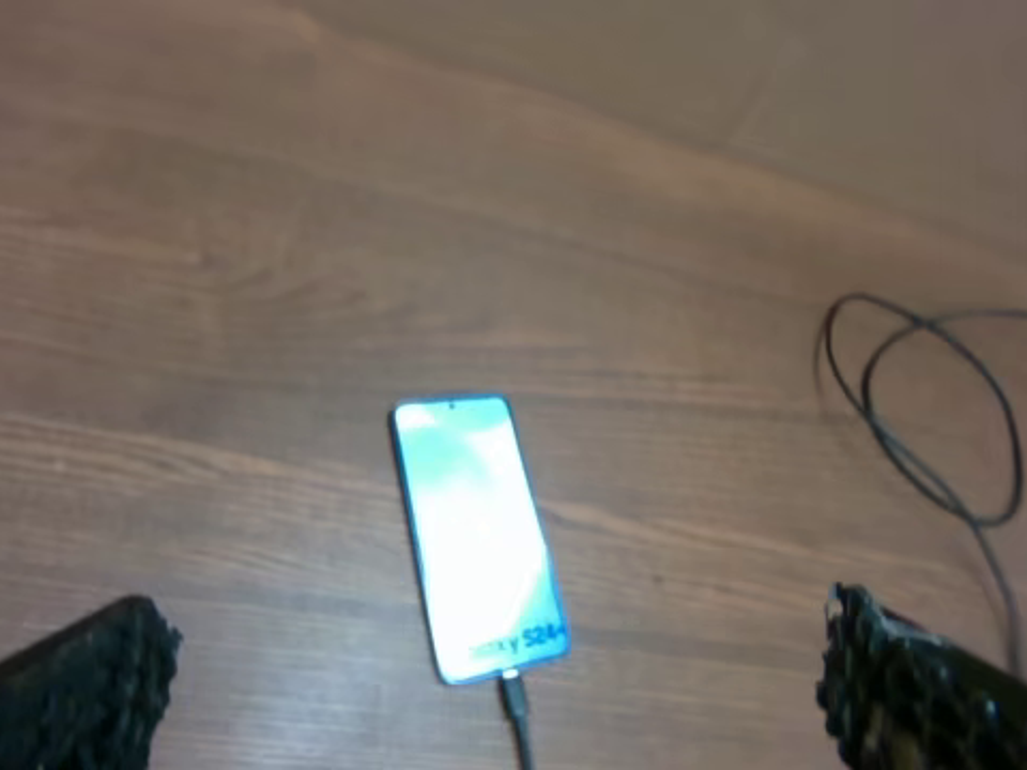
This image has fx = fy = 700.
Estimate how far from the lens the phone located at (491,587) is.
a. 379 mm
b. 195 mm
a
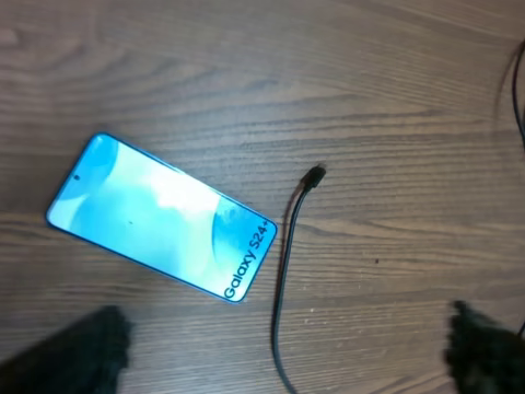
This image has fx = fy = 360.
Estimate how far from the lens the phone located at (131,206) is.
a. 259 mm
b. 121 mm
a
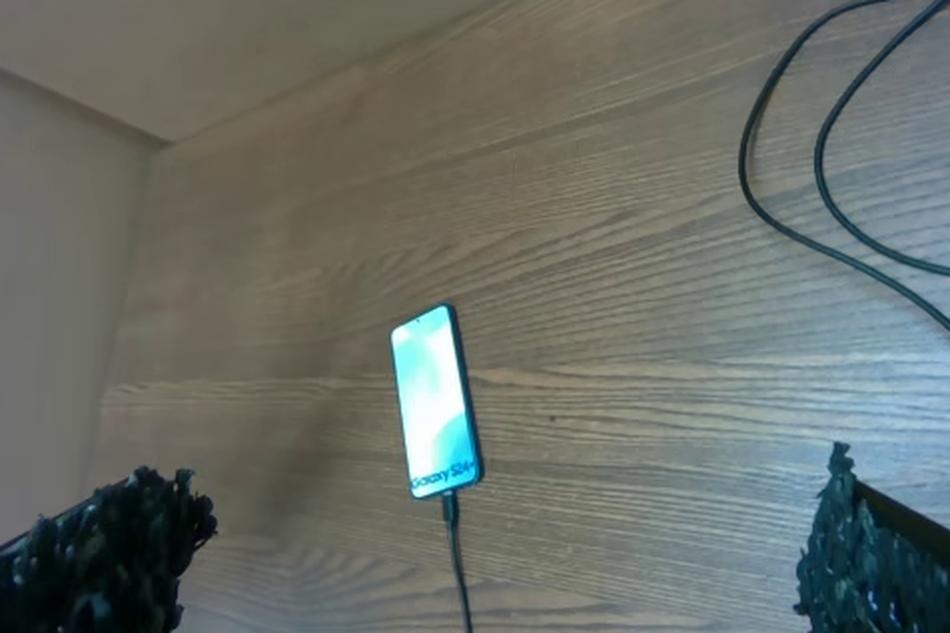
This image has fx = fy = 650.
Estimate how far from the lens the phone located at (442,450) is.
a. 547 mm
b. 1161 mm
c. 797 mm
a
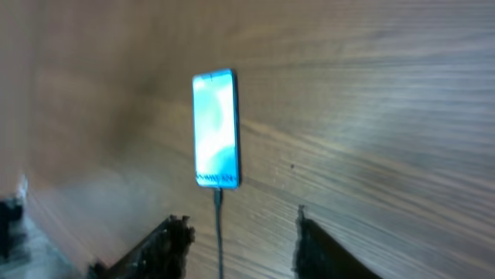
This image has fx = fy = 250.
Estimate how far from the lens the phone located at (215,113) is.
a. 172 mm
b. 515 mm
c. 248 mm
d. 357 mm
d
